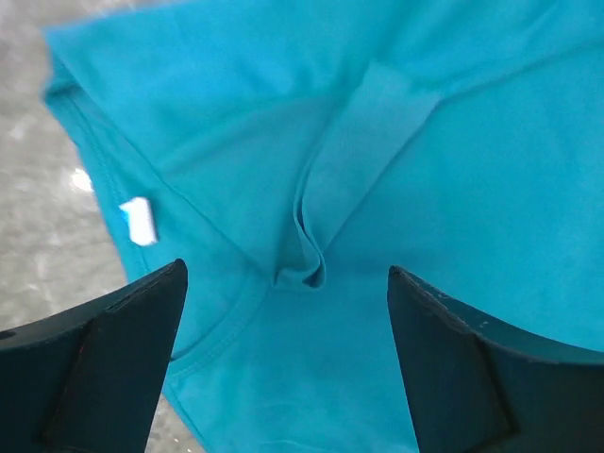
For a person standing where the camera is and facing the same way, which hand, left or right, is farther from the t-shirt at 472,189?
left
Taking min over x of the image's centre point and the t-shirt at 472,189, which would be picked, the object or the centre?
the centre
